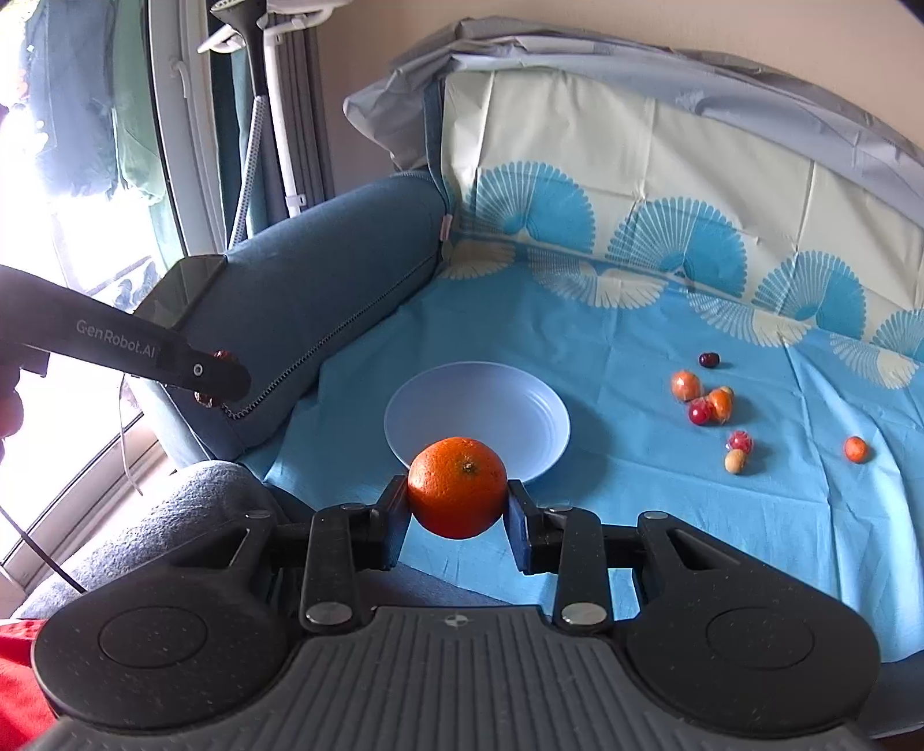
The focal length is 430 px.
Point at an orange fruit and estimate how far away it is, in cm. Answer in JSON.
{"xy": [457, 480], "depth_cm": 12.8}
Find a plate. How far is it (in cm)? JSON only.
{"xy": [498, 405], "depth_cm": 50.7}
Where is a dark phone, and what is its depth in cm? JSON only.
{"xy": [174, 296], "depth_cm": 40.2}
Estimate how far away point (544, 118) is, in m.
0.679
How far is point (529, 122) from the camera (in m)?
0.692
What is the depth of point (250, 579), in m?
0.064
